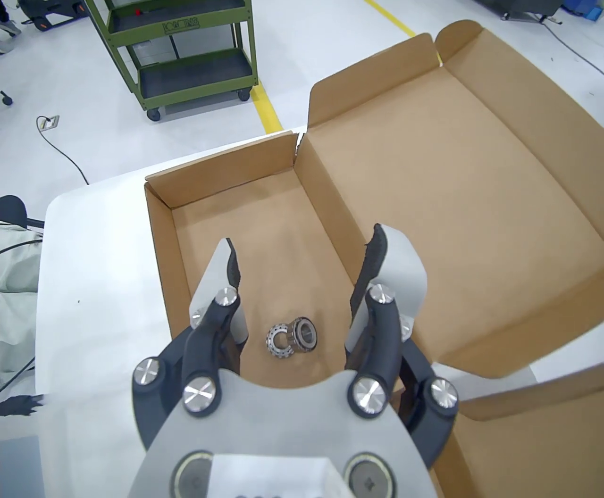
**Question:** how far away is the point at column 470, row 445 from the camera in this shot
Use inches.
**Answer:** 6.3in

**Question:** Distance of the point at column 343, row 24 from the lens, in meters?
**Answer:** 1.649m

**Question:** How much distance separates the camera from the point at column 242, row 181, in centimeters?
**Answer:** 34.2cm

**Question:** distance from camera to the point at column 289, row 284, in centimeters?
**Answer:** 28.6cm

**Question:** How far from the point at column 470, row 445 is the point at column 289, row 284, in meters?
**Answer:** 0.222m

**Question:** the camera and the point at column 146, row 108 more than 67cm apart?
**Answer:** yes

